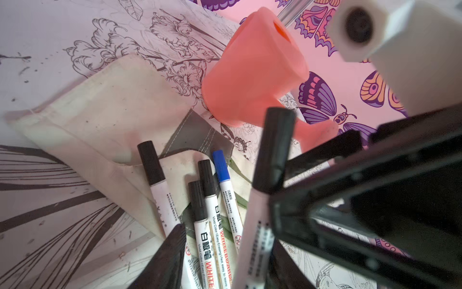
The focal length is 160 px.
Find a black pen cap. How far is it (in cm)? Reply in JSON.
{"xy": [273, 161], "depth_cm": 6.4}
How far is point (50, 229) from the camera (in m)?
0.10
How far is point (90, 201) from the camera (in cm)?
12.2
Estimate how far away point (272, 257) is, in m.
0.07
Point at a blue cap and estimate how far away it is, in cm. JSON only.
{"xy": [219, 157], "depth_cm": 19.3}
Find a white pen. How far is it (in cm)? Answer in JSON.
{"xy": [169, 216], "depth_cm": 13.4}
